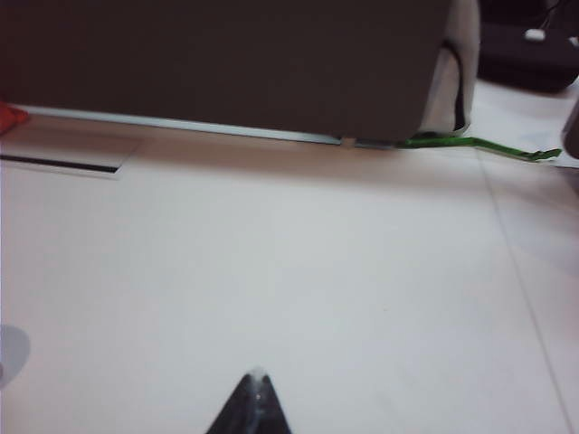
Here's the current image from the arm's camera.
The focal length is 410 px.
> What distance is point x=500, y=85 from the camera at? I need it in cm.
About 87.7 cm.
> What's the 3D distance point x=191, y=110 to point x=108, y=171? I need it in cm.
~15.7 cm
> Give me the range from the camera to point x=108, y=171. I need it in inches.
Looks like 23.2 in.
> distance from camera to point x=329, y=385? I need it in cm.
Around 34.8 cm.
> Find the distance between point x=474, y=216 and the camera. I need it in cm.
That's 53.2 cm.
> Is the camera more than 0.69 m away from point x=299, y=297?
Nope
